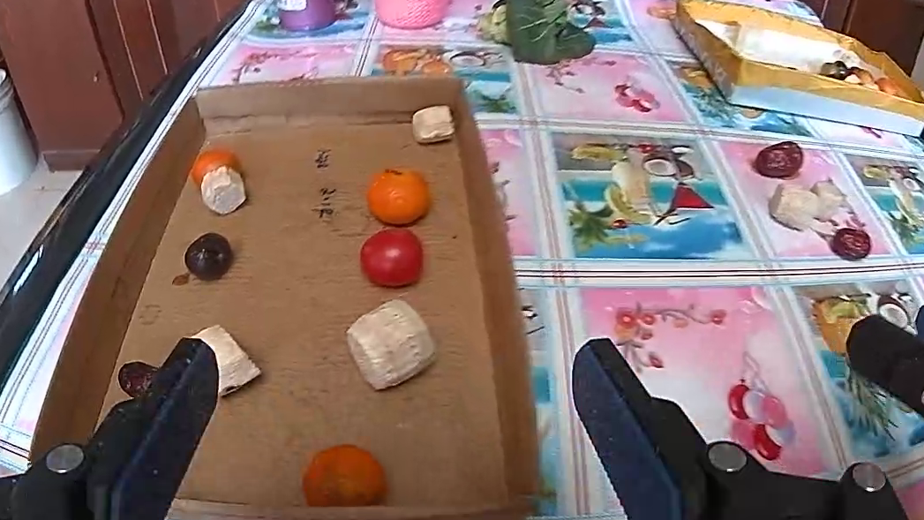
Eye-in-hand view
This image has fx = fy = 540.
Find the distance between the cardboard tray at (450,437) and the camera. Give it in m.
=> 0.218 metres, roughly.
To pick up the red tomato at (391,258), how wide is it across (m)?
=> About 0.031 metres.
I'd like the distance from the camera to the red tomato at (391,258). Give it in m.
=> 0.270 metres, roughly.
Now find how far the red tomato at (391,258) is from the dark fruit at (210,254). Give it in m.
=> Roughly 0.099 metres.
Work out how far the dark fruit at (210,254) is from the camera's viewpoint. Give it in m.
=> The dark fruit at (210,254) sits about 0.282 metres away.
